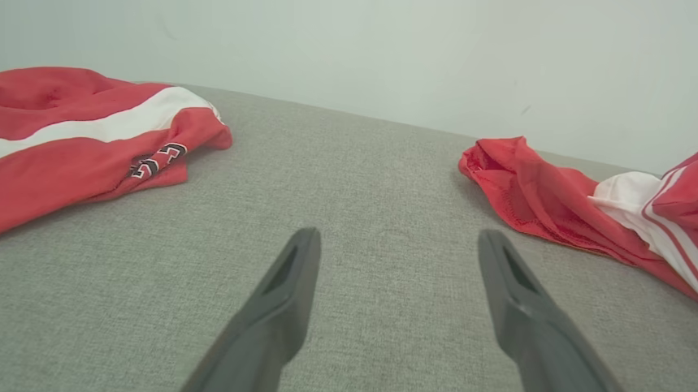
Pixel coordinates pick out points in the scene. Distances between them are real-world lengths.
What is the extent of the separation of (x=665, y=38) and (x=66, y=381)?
2.604 ft

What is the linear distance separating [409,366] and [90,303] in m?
0.170

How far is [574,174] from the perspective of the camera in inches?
12.46

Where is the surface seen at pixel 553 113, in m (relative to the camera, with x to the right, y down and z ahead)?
(0.343, -0.140, 0.643)

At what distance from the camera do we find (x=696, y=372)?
0.204 meters

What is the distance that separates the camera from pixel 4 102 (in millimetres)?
333

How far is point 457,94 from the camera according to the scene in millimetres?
650

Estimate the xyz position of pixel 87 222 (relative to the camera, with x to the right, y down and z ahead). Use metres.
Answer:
(-0.165, 0.017, 0.261)

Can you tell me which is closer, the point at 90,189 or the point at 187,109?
the point at 90,189

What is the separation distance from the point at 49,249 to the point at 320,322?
0.544ft

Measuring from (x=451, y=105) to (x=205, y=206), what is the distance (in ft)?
1.607

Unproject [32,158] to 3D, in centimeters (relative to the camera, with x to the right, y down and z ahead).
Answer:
(-20.0, -2.3, 26.5)

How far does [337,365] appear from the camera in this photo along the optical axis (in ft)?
0.636

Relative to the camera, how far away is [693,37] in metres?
0.560

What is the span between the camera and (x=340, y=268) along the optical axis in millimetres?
245

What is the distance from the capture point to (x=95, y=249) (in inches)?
9.56

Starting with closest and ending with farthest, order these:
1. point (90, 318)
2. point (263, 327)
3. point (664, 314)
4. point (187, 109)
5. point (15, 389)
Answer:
point (263, 327) → point (15, 389) → point (90, 318) → point (664, 314) → point (187, 109)

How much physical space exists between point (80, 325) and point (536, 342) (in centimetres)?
22.1

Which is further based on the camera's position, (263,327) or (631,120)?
(631,120)

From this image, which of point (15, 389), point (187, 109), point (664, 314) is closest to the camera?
point (15, 389)

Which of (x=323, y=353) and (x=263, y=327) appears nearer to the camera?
(x=263, y=327)

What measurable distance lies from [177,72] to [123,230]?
1.670 ft

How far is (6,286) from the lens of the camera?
8.56 inches
